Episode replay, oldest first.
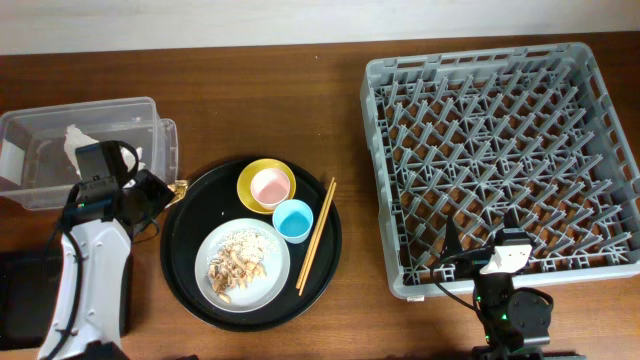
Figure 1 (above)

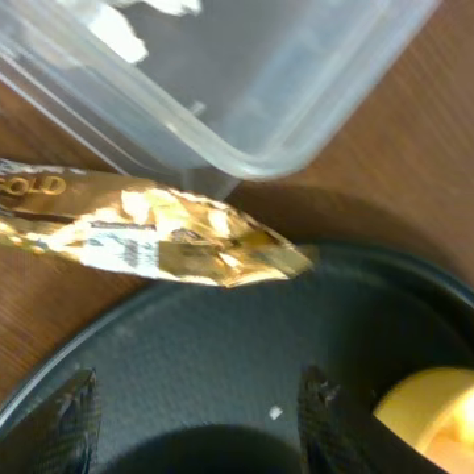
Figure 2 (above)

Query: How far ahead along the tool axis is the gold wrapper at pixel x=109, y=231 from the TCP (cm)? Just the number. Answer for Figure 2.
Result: 7.5
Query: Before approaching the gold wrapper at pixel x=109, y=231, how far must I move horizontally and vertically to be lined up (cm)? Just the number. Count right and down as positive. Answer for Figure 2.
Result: -3.4, -0.4
